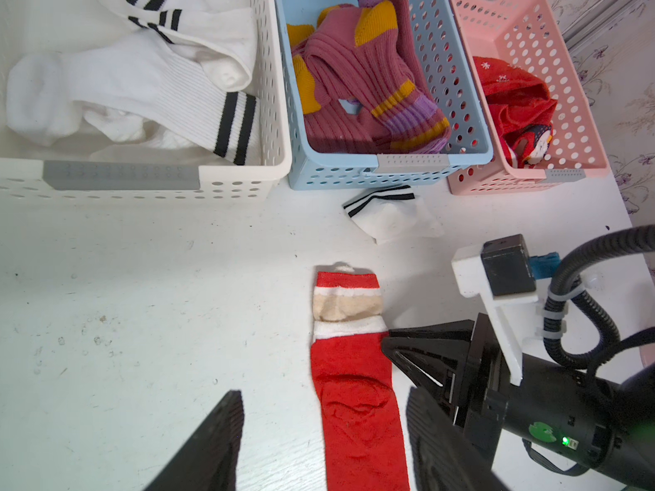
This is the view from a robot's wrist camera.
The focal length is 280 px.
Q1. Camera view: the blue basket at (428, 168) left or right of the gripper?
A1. right

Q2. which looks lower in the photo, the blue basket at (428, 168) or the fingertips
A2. the fingertips

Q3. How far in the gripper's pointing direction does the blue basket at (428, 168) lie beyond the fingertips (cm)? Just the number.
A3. 20.4

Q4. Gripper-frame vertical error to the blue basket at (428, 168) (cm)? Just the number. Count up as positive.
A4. 2.9

